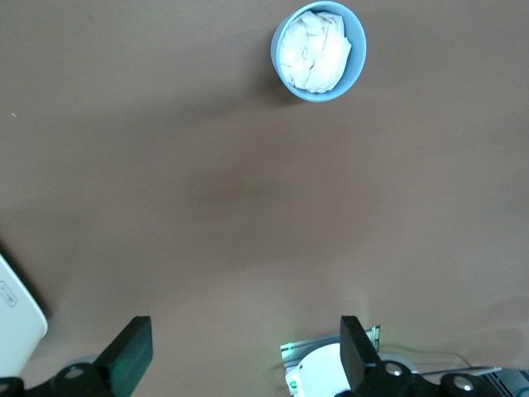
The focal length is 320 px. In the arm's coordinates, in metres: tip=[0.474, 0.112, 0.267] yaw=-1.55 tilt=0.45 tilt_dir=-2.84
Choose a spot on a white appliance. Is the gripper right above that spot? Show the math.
White appliance: pixel (16, 318)
Going straight down, the gripper lands at: (229, 144)
Error right in the picture: about -0.293 m
Error up in the picture: about -0.196 m
Picture right, in the arm's axes = (cos(yaw), sin(yaw)) = (cos(-1.55), sin(-1.55)) = (0.021, -1.000)
Picture up, in the arm's axes = (-sin(yaw), cos(yaw)) = (1.000, 0.021)
Move = error right * picture right + error up * picture up = -0.293 * (0.021, -1.000) + (-0.196) * (1.000, 0.021) = (-0.202, 0.289) m
Goal = tip + move = (0.474, 0.112) + (-0.202, 0.289) = (0.272, 0.401) m
Distance to move = sqrt((-0.202)^2 + 0.289^2) = 0.353 m
Lined up (within 0.02 m)? 0.353 >= 0.02, so no
